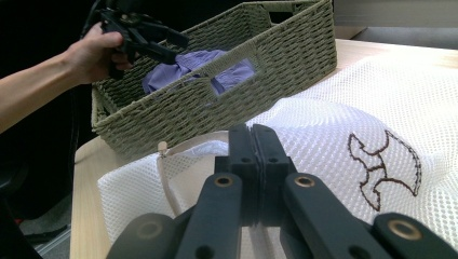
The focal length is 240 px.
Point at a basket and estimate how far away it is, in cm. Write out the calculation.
Location: (288, 46)
Edge pixels: (99, 134), (331, 17)
Size in the image = √((331 − 99)² + (134 − 17)²) = 260 px
Actual size ≈ 37.2 cm
Distance from the camera = focal length × actual size / size in the image = 240 × 37.2 / 260 = 34.3 cm
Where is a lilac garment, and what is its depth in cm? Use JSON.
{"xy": [165, 73], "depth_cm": 40.1}
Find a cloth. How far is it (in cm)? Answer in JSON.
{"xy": [391, 117], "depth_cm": 27.9}
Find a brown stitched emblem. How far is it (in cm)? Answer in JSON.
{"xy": [406, 176], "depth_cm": 16.8}
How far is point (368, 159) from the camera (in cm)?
16.3
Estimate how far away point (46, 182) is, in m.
1.093
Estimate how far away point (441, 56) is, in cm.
33.8
